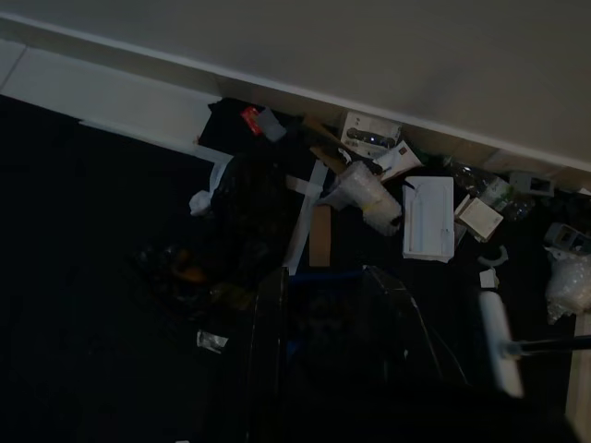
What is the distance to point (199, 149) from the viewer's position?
0.81 m

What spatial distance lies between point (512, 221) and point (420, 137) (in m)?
0.24

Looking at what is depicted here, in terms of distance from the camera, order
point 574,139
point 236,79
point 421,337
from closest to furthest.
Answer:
point 421,337, point 574,139, point 236,79

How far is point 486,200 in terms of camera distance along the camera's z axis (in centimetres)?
73.0

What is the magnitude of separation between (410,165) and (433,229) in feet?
0.43

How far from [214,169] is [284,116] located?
0.19 m

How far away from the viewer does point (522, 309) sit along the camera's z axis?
70.0 cm

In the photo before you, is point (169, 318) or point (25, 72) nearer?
point (169, 318)

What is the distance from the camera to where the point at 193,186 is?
31.15 inches

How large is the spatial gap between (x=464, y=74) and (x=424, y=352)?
0.61 metres

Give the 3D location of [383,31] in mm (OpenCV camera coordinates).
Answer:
(127, -283, 554)

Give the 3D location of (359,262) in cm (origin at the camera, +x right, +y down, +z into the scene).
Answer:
(12.2, 8.0, 74.4)

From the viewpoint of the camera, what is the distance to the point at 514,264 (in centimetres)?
71.8

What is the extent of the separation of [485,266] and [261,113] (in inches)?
21.77

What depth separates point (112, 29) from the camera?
737 millimetres

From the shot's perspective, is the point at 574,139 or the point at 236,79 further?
the point at 236,79

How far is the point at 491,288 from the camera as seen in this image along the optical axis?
0.71 meters

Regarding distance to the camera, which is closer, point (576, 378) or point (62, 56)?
point (576, 378)

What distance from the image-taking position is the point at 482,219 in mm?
726

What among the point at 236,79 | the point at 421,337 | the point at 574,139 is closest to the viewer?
the point at 421,337

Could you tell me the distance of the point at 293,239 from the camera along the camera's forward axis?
76.2cm

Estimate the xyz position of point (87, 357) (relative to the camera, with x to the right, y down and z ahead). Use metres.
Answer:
(-0.397, 0.254, 0.703)

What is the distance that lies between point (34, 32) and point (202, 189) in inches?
20.12
